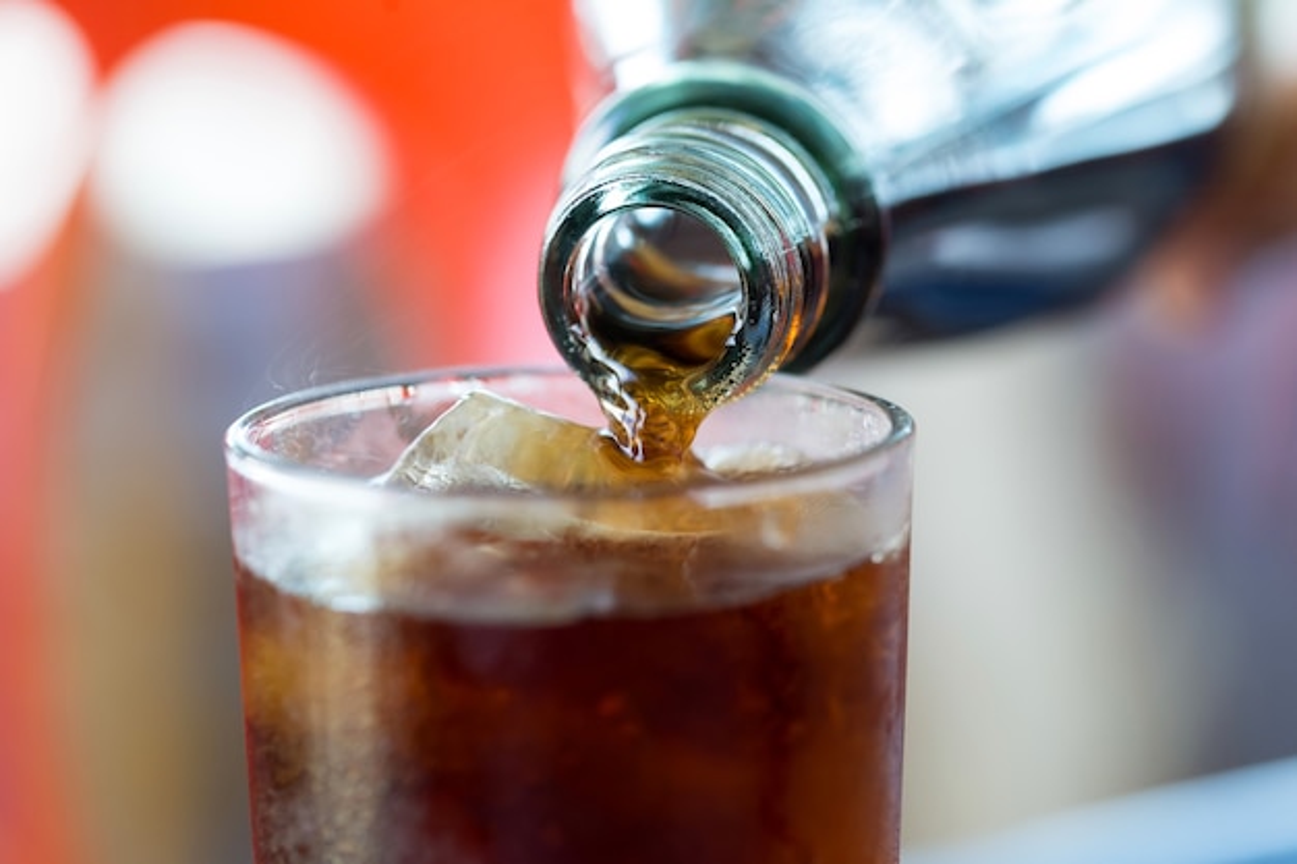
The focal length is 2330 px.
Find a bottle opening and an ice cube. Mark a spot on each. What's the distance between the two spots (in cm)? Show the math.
Bottle opening: pixel (657, 270), depth ≈ 26.2 cm
Ice cube: pixel (521, 454), depth ≈ 22.1 cm
Gap across the image ≈ 2.4 cm
Depth gap = 26.2 − 22.1 = 4.1 cm
Straight-line distance = √(gap across the image² + depth gap²) = √(2.4² + 4.1²) = 4.8 cm
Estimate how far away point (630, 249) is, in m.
0.262
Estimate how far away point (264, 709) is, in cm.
21.4
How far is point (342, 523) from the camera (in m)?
0.202
